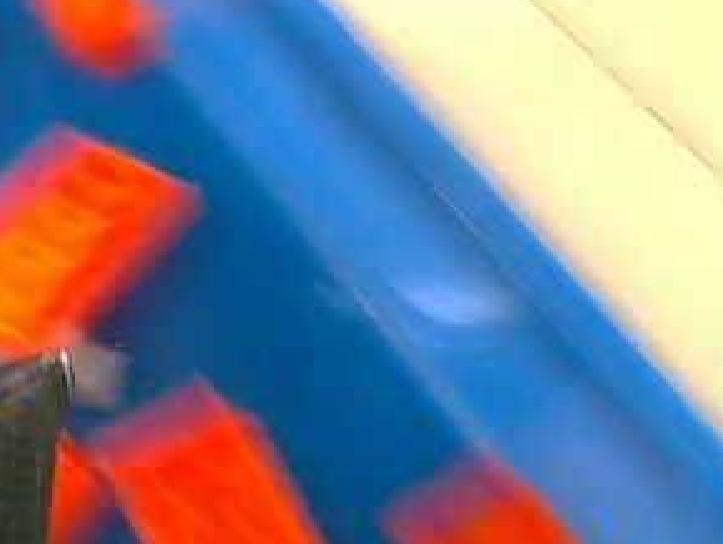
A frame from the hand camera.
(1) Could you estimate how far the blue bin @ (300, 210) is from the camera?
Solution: 0.216 m
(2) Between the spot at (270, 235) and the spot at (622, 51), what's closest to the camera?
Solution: the spot at (270, 235)
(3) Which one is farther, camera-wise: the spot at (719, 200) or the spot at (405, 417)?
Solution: the spot at (719, 200)
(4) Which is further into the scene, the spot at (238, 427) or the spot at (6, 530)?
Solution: the spot at (238, 427)
